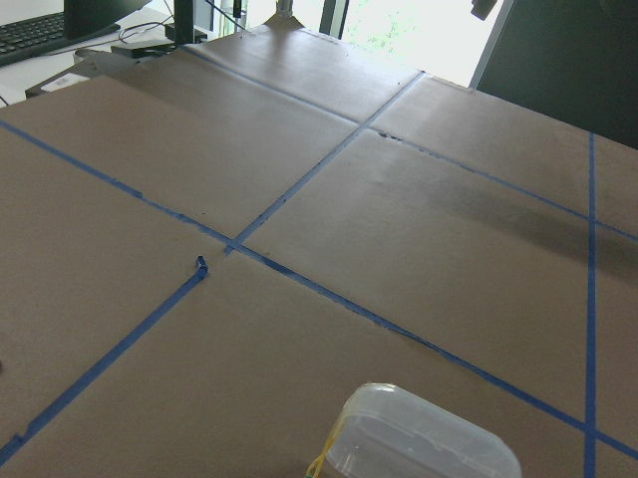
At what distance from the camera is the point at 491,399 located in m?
0.432

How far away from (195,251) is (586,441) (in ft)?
1.378

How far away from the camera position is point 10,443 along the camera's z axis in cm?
31.9

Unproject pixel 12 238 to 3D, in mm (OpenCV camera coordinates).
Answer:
(-306, -3, 460)

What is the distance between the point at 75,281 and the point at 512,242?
21.09 inches

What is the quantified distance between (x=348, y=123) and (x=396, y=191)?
203 millimetres

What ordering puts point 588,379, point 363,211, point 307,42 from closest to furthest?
point 588,379 < point 363,211 < point 307,42

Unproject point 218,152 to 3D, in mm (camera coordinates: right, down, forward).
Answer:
(-143, -126, 657)

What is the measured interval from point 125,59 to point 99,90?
0.748ft

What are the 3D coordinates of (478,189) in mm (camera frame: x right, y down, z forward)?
(250, -82, 728)

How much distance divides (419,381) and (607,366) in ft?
0.734

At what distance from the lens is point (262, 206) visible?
58.3 centimetres

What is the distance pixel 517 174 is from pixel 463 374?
47.0 cm

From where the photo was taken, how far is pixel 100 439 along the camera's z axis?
33.4 cm

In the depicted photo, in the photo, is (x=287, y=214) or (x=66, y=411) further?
(x=287, y=214)

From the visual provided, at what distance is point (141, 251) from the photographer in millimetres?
483

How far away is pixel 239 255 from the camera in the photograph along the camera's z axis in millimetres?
509

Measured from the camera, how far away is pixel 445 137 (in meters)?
0.847

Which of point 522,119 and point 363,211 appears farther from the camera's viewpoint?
point 522,119

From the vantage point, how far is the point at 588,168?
87.5 centimetres

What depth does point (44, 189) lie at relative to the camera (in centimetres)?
52.5

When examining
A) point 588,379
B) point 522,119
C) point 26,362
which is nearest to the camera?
point 26,362

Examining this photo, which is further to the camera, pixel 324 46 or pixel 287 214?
pixel 324 46
